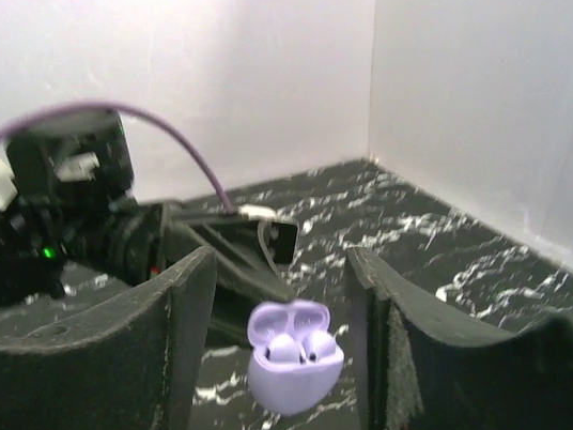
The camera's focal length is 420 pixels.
<question>What gripper opening do I need for the small lavender earbud at [319, 346]?</question>
<answer>16 millimeters</answer>
